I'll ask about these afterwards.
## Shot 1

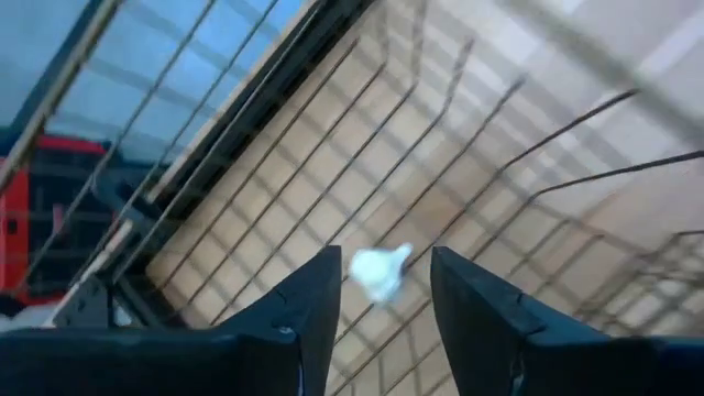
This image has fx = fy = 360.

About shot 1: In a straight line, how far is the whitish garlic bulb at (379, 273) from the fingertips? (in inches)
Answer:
4.5
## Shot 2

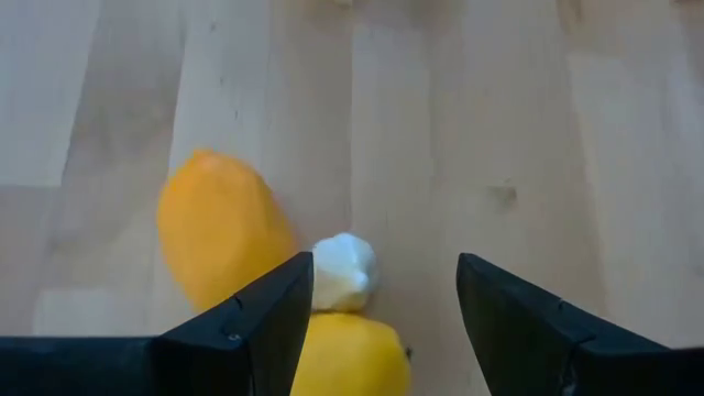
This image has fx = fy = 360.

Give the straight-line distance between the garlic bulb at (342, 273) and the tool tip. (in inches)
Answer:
1.9
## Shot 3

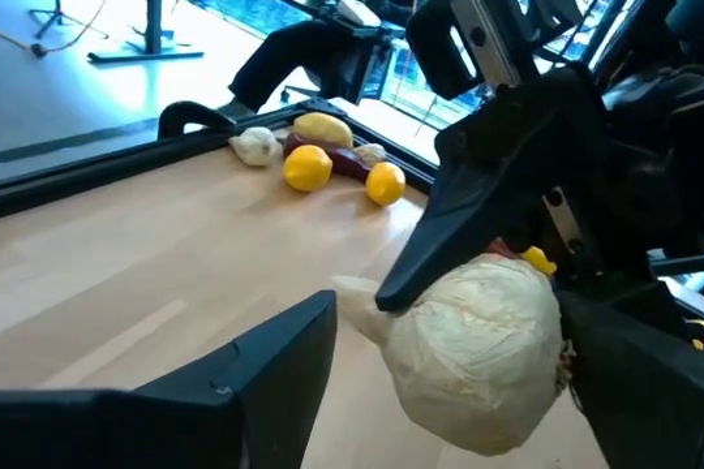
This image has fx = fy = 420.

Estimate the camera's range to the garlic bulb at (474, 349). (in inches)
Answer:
3.4
